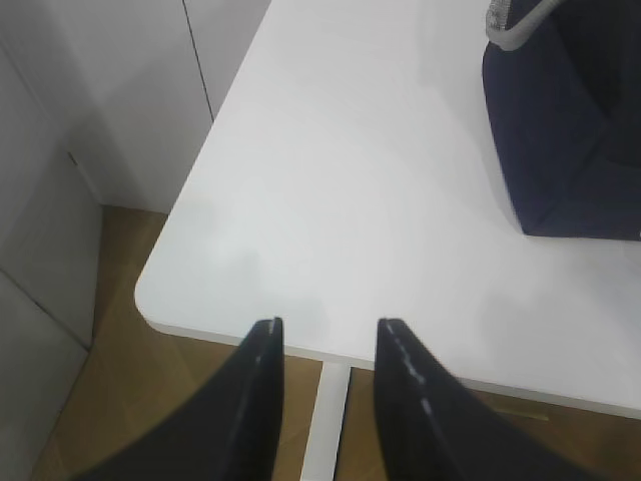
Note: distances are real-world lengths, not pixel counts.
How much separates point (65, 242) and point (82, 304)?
0.149 metres

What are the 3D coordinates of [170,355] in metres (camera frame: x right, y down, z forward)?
(-0.327, 0.286, 1.082)

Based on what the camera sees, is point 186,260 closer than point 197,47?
Yes

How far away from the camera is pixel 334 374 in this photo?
3.091 feet

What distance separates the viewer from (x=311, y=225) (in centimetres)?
37.4

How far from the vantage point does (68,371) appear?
3.379 ft

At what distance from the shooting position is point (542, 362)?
0.309 metres

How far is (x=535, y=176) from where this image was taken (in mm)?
351

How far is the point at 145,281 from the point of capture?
344mm

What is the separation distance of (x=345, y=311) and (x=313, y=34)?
333 mm

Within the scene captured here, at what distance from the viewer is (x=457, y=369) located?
12.05 inches

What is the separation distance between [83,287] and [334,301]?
94.8 centimetres

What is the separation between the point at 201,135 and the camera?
3.286 feet

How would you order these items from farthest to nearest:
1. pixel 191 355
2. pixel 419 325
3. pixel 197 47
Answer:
1. pixel 191 355
2. pixel 197 47
3. pixel 419 325

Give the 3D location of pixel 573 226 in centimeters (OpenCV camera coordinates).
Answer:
(18.0, 0.2, 35.3)

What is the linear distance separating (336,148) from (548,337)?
21.9 centimetres

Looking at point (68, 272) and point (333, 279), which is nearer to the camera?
point (333, 279)

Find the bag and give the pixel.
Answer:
(571, 131)
